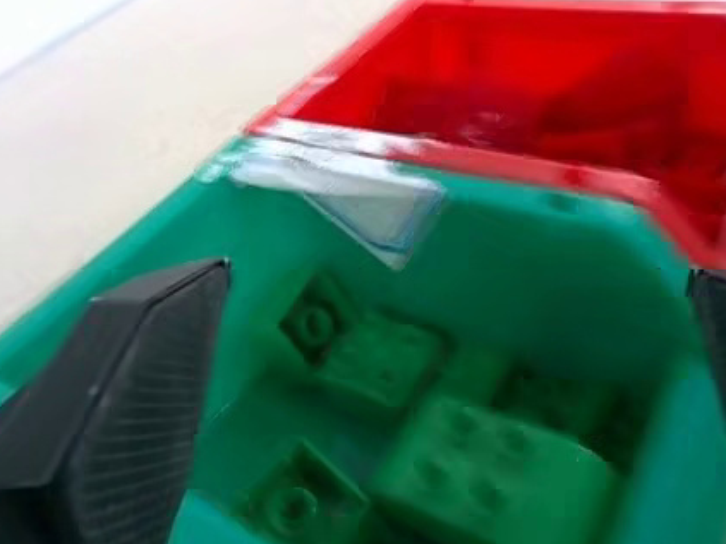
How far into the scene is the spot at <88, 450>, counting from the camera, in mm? 63 millimeters
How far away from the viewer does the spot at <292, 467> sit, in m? 0.19 meters
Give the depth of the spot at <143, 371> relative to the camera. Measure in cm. 7 centimeters
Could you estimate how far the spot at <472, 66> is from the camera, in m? 0.29 meters
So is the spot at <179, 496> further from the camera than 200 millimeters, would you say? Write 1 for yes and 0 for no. 0
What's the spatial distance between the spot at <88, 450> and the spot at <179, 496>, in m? 0.02 meters
